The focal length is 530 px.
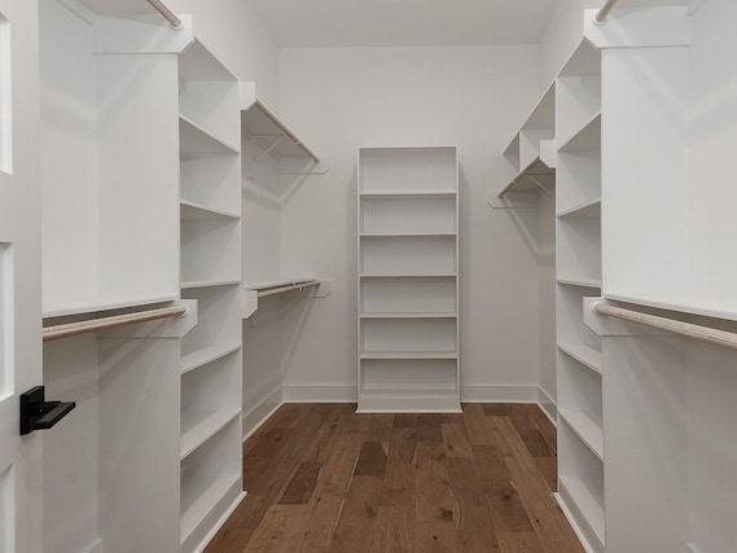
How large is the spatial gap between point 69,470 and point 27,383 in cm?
102

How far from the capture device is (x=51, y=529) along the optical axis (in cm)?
162

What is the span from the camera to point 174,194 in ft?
6.00

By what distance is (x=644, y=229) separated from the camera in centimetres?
177

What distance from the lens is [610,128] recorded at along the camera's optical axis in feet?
5.86

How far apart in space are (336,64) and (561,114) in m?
2.32

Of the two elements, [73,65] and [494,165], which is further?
[494,165]

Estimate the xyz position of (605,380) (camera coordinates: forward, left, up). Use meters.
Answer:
(1.81, -0.83, -0.36)

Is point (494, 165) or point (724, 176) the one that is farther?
point (494, 165)

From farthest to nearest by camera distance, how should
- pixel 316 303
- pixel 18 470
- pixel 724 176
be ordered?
pixel 316 303, pixel 724 176, pixel 18 470

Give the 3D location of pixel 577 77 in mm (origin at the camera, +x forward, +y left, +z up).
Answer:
(2301, -921, 880)

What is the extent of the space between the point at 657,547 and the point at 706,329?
1.04 meters

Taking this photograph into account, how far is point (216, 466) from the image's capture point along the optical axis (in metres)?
2.37

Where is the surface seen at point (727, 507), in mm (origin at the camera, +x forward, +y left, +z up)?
(1544, -1071, -688)

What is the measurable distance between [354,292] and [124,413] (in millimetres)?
2433

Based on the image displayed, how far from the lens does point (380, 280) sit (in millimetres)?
4069

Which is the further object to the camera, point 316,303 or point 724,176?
point 316,303

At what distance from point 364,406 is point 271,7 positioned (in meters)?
2.81

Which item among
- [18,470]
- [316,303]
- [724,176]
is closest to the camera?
[18,470]

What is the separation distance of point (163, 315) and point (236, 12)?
2.28 metres

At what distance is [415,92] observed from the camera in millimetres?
4062

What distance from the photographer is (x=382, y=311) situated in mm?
4038

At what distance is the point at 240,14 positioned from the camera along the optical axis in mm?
3240
